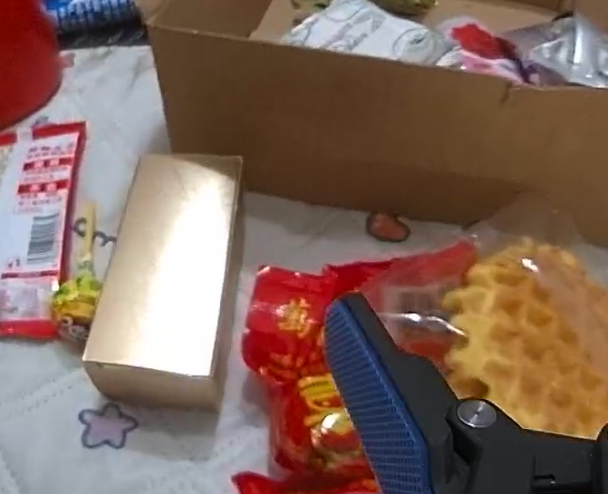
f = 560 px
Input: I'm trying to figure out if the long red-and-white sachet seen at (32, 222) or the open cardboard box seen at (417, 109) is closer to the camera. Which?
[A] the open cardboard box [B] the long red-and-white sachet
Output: [A] the open cardboard box
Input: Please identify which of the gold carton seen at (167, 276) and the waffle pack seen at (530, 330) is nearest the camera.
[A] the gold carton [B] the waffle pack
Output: [B] the waffle pack
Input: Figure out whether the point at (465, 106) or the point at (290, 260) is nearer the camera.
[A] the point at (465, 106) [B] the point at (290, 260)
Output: [A] the point at (465, 106)
